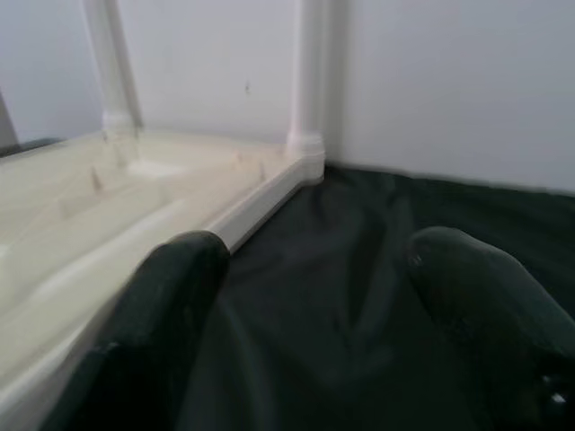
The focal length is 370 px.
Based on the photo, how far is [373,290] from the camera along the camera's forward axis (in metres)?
0.296

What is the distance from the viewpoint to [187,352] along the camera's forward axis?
7.0cm

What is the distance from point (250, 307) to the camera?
0.927 ft

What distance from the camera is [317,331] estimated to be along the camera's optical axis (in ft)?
0.851

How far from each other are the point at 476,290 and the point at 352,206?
361mm

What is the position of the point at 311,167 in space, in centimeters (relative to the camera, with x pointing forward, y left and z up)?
(48.2, -3.1, 5.8)

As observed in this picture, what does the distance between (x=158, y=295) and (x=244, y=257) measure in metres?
0.280

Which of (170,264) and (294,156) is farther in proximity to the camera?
(294,156)

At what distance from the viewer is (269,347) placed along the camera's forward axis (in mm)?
247

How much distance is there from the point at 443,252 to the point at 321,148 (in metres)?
0.401

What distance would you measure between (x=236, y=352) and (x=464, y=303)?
199 mm

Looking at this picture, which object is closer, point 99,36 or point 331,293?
point 331,293

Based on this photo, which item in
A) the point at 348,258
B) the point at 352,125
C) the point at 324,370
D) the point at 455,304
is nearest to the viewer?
the point at 455,304

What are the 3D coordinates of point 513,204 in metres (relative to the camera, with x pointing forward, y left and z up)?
(0.396, -0.246, 0.007)

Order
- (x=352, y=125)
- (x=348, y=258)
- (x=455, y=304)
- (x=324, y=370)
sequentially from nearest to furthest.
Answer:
(x=455, y=304), (x=324, y=370), (x=348, y=258), (x=352, y=125)

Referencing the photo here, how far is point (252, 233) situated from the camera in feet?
1.243

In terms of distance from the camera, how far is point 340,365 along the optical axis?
0.765 ft

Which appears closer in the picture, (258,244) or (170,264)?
(170,264)

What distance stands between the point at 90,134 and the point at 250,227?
0.391 m

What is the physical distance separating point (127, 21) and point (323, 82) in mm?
302

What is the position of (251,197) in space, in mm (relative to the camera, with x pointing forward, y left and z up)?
(369, 37, 13)

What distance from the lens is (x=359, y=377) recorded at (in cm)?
22.4

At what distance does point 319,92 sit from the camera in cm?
45.9
